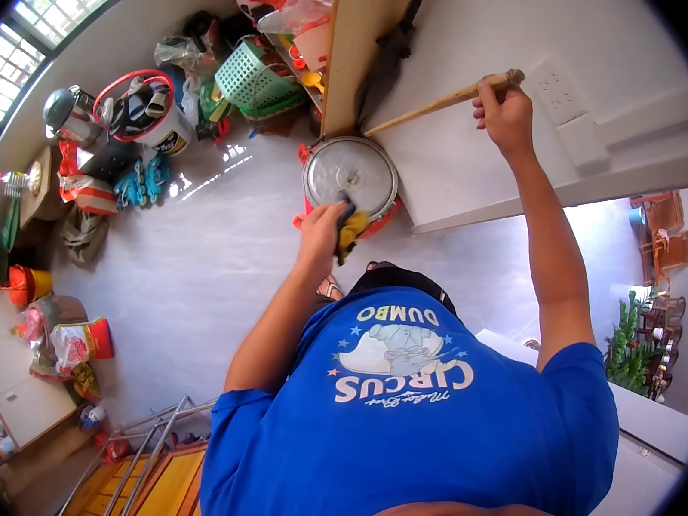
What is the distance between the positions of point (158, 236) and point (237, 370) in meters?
1.415

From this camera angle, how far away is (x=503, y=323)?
1574 mm

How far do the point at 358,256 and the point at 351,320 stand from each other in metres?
1.043

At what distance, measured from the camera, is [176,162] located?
1.241 meters

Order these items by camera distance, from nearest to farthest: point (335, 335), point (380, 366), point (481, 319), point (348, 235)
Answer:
point (380, 366), point (335, 335), point (348, 235), point (481, 319)

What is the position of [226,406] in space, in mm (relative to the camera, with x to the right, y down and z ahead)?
(-158, 203, 292)

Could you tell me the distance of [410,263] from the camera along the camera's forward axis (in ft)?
4.700

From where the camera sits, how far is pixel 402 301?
1.334ft

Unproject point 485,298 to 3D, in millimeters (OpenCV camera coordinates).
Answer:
(916, 256, 1524)

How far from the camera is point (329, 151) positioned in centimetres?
115.3

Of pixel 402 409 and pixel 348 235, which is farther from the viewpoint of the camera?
pixel 348 235

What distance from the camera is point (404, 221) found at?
1435mm

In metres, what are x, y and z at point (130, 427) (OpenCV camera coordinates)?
(-1.435, 1.151, 1.056)

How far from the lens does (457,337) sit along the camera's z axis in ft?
1.081

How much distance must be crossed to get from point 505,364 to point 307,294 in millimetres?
292

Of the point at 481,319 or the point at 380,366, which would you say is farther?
the point at 481,319

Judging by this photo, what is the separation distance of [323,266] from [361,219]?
0.465 feet

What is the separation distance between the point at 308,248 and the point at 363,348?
6.49 inches

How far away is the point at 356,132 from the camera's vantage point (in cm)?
127.4

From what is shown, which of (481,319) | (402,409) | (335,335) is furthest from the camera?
(481,319)

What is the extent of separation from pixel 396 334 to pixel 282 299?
17.4 centimetres

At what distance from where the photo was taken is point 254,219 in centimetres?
134.8
